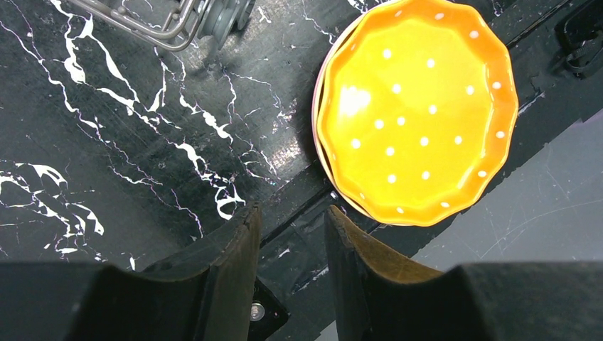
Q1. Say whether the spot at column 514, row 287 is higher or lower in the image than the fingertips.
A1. lower

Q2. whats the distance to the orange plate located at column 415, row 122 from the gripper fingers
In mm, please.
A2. 181

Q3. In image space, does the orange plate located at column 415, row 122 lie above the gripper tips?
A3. yes

